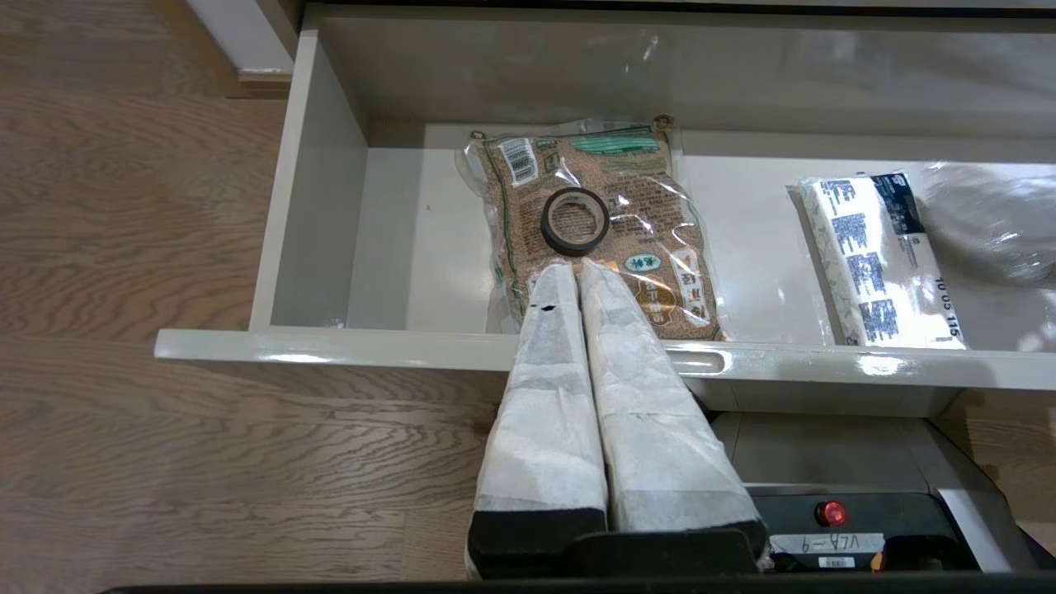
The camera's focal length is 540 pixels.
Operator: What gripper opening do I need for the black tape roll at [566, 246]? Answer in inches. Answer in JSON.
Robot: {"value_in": 2.5}
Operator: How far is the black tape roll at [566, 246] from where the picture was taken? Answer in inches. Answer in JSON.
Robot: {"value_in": 19.4}
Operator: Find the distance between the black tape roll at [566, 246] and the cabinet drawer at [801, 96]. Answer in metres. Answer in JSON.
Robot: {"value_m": 0.280}
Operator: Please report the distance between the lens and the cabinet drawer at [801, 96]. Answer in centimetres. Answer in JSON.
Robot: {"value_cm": 52.3}
